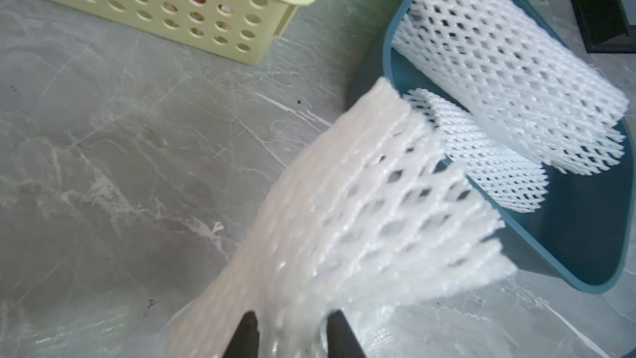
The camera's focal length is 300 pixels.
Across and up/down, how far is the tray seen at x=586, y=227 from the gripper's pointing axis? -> right 10.2 in, down 3.2 in
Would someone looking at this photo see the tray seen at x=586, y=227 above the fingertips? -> yes
